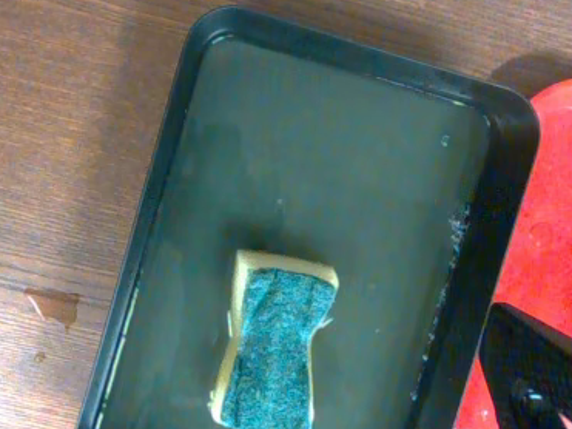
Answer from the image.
what's the forward distance to the sponge at (x=284, y=293) from the fingertips along the gripper's axis
Give it in millimeters.
135 mm.
Verify: TCP axis passes within 40 mm of the dark tray at (x=341, y=158).
No.
Is the sponge at (x=284, y=293) to the gripper's left or to its right?
Right.
